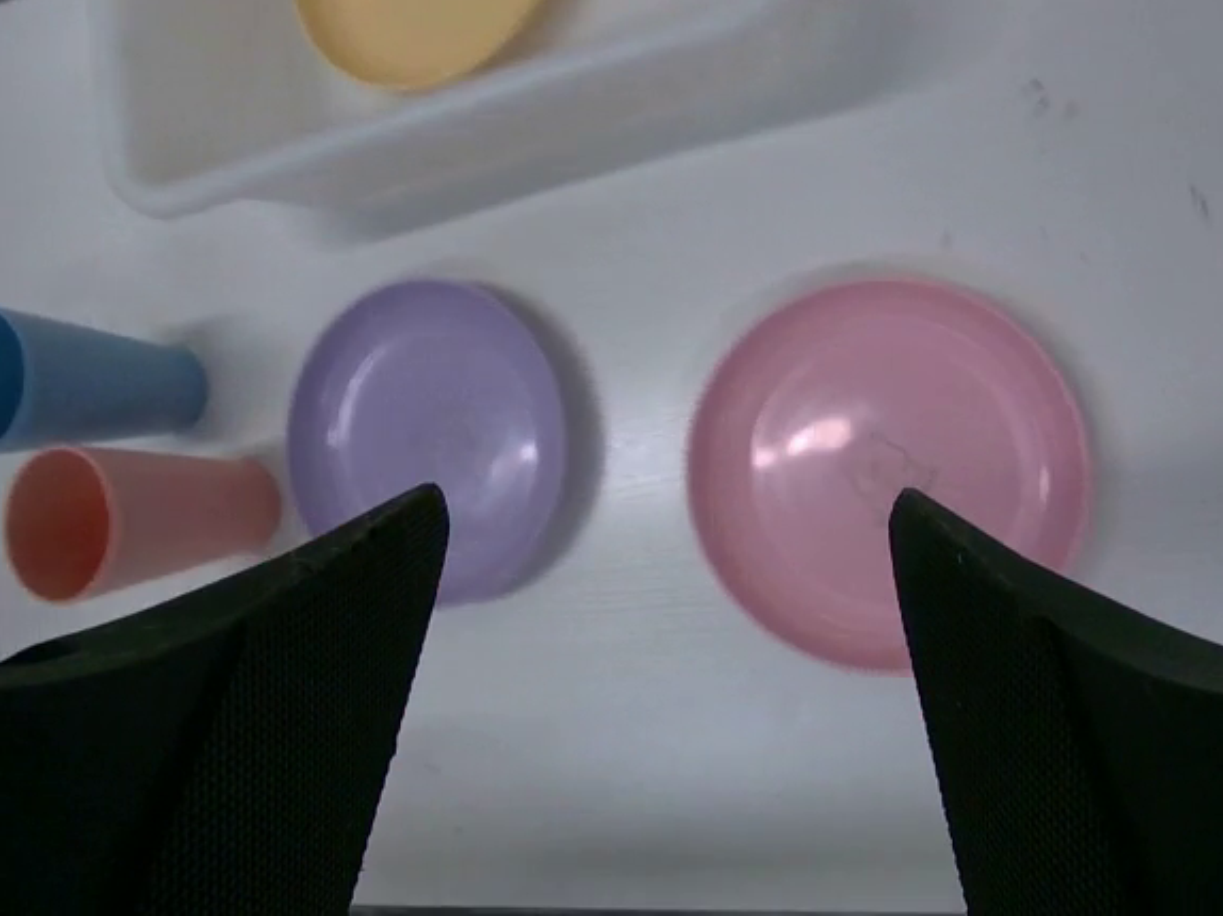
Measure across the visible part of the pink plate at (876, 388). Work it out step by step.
Actual size: about 20.2 cm
Edges: (717, 570), (1047, 358)
Size in pixels = sqrt((1047 - 717)^2 + (570 - 358)^2) = 392 px
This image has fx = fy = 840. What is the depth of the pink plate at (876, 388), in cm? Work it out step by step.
Depth = focal length * actual size / size in pixels = 840 * 20.2 / 392 = 43.3 cm
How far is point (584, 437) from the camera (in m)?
0.489
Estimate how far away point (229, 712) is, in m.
0.081
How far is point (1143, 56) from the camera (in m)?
0.407
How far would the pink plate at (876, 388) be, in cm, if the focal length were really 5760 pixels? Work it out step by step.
Depth = focal length * actual size / size in pixels = 5760 * 20.2 / 392 = 296.8 cm
